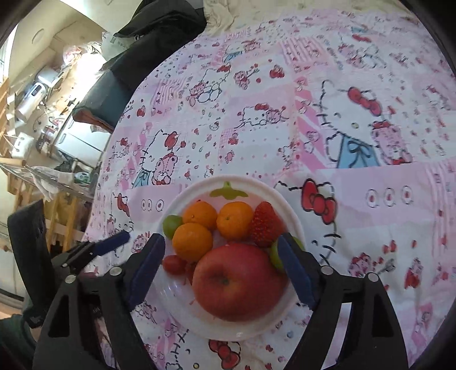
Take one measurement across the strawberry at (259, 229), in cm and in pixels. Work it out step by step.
Real size ≈ 3.5 cm
Edge pixels: (249, 239), (276, 213)
Size in the image = √((276 - 249)² + (239 - 213)²) = 37 px
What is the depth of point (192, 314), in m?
0.18
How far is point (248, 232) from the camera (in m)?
0.17
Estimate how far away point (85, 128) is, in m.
1.84
